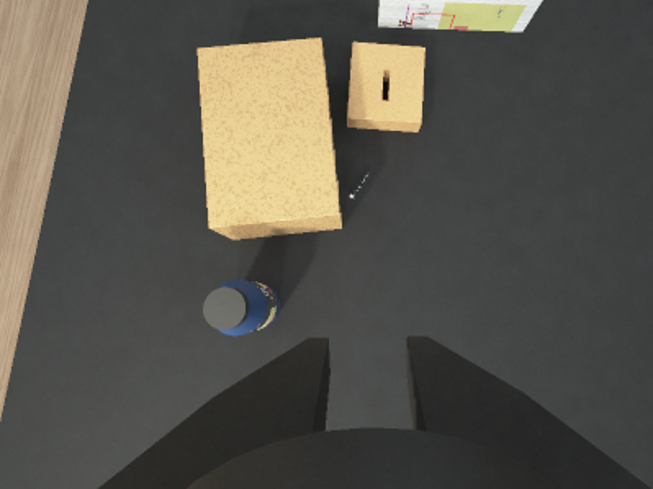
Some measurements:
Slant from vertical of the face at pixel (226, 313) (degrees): 90°
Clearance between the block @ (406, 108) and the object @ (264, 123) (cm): 1.5 cm
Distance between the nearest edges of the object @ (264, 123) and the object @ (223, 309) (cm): 4.3 cm
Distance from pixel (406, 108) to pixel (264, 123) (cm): 13.9 cm
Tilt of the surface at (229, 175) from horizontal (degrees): 0°
